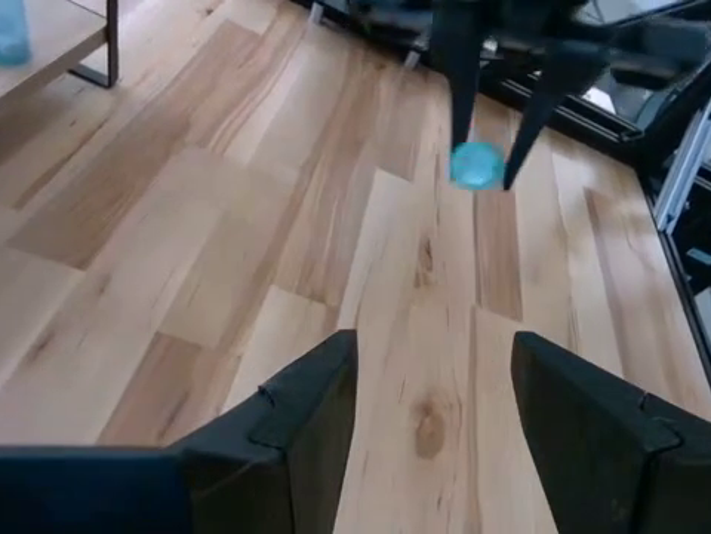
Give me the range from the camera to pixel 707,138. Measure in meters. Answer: 0.487 m.
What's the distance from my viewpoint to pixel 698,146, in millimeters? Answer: 490 mm.
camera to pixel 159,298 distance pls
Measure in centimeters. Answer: 25.8 cm.
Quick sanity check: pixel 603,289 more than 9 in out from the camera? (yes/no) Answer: Yes.
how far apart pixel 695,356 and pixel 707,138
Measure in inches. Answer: 10.1 in.
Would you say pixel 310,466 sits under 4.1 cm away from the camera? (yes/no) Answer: No.
